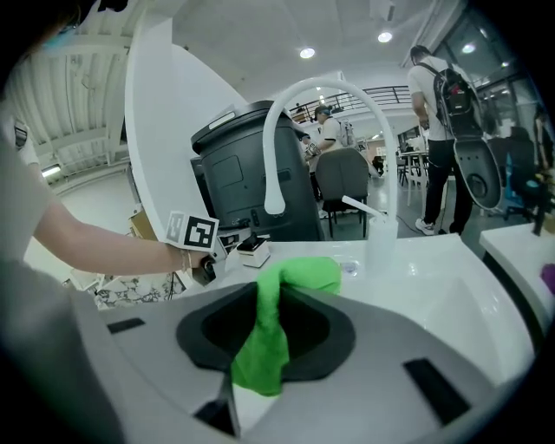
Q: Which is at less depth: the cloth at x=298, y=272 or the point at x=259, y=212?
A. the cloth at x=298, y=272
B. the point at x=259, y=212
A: A.
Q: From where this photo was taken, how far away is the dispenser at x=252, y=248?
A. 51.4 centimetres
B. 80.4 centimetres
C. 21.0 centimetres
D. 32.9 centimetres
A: D.
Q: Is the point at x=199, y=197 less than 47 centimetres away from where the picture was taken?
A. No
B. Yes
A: A.
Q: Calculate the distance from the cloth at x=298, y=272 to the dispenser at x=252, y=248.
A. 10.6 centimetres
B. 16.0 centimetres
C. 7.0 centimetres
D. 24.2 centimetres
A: D.
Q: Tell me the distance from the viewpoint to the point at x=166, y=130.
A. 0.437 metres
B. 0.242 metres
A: A.
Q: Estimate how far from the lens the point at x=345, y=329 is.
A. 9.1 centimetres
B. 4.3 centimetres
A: B.
